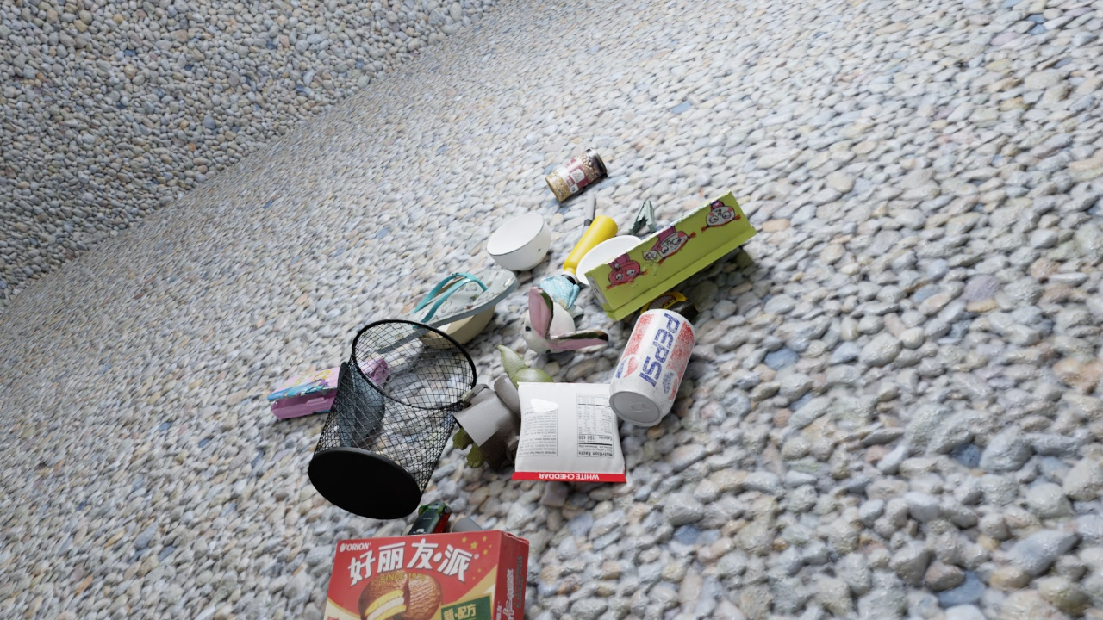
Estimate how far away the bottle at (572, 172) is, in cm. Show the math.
Opposite edges: (551, 189), (602, 159)
Physical size ~ 11.2 cm
Size in the image = sqrt((602 - 551)**2 + (189 - 159)**2) = 59 px
Focal length ~ 790 px
Depth = focal length * physical size / size in the image = 790 * 11.2 / 59 = 150.0 cm
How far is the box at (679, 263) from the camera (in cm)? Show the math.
Opposite edges: (598, 298), (745, 213)
Physical size ~ 23.3 cm
Size in the image = sqrt((745 - 598)**2 + (298 - 213)**2) = 170 px
Depth = focal length * physical size / size in the image = 790 * 23.3 / 170 = 108.3 cm
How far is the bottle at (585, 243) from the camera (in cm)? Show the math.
Opposite edges: (612, 219), (563, 271)
Physical size ~ 11.5 cm
Size in the image = sqrt((612 - 563)**2 + (271 - 219)**2) = 71 px
Depth = focal length * physical size / size in the image = 790 * 11.5 / 71 = 128.0 cm
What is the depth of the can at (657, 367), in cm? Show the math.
Opposite edges: (672, 311), (629, 423)
Physical size ~ 14.7 cm
Size in the image = sqrt((672 - 629)**2 + (423 - 311)**2) = 120 px
Depth = focal length * physical size / size in the image = 790 * 14.7 / 120 = 96.8 cm
